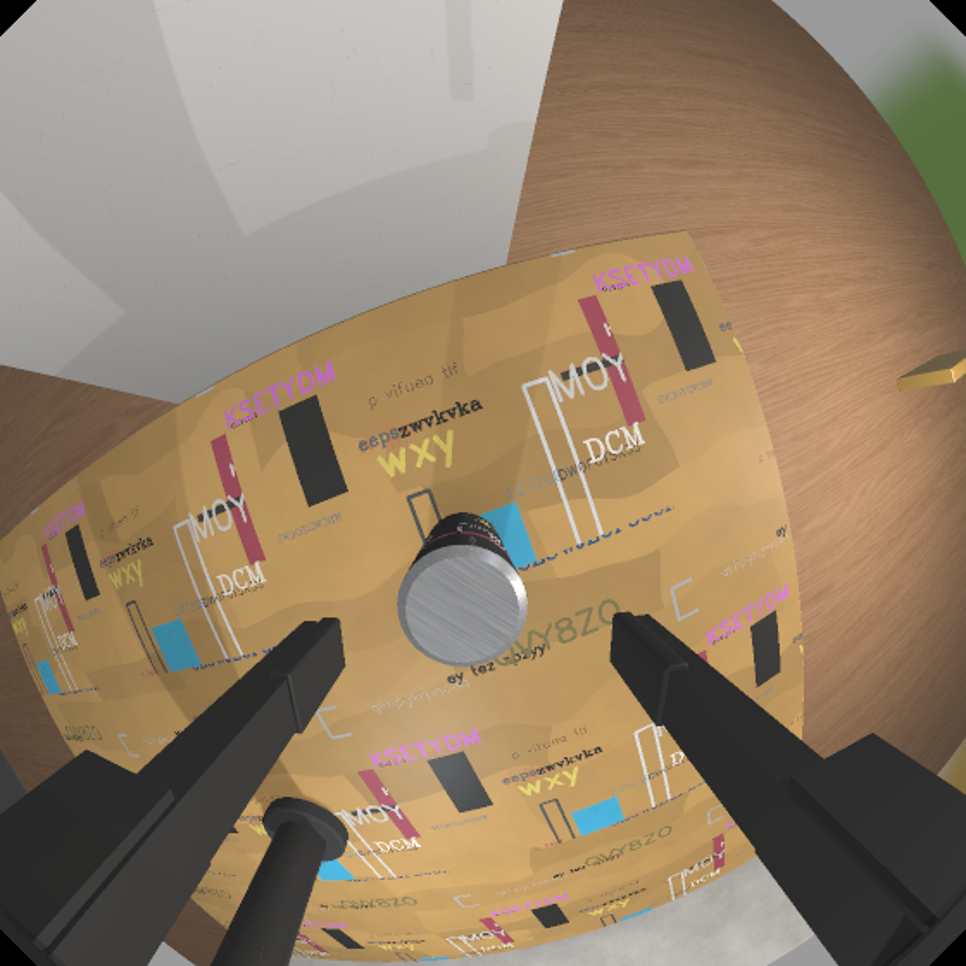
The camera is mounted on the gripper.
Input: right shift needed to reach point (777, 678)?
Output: yes
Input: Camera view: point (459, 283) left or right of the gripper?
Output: left
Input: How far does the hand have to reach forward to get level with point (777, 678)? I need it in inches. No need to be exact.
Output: 7in
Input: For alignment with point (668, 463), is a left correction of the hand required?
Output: no
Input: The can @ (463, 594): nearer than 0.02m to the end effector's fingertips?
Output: no
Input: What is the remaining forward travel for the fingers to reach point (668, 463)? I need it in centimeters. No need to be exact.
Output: 17cm
